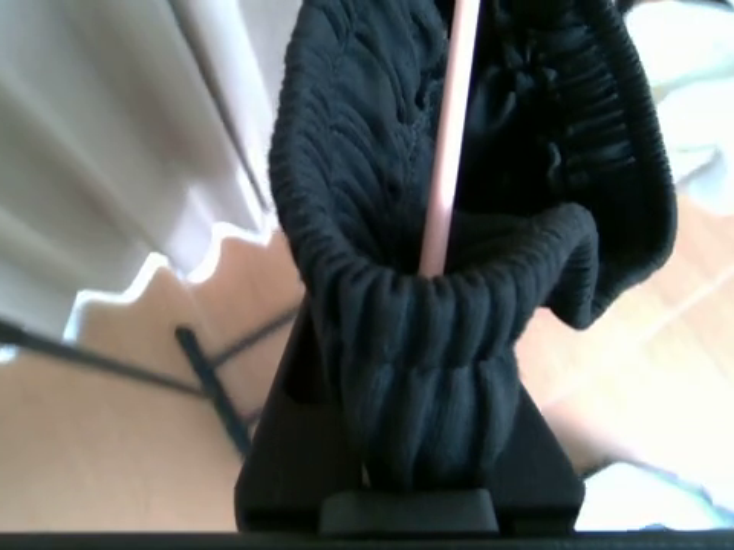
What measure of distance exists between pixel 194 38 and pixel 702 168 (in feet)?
3.28

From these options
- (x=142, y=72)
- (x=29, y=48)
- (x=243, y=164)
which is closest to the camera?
(x=29, y=48)

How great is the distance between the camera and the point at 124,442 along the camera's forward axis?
1152 millimetres

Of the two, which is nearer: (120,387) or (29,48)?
(29,48)

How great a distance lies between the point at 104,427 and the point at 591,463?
1129mm

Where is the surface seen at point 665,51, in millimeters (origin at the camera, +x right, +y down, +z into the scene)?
(711, -535, 1224)

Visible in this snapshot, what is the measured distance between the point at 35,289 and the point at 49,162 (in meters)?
0.40

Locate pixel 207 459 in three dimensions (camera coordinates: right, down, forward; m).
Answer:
(-0.372, 0.428, 1.138)

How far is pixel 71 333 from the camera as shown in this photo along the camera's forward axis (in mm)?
1237

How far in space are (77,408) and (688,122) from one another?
1528 millimetres

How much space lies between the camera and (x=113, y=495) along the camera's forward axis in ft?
3.65

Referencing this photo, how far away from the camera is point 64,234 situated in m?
0.97

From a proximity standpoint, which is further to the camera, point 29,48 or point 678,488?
point 678,488

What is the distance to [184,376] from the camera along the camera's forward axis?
3.927 feet

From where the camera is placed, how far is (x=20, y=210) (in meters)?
0.84

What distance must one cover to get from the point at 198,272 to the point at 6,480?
2.161 ft

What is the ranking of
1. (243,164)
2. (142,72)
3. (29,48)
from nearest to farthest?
(29,48)
(142,72)
(243,164)

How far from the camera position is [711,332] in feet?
4.02

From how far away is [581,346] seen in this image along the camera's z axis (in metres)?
1.21

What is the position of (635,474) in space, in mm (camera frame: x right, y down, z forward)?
(475, 355, 906)

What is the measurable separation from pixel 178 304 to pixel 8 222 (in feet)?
1.53

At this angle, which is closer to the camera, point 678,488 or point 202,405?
point 678,488

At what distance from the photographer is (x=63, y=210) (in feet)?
2.99
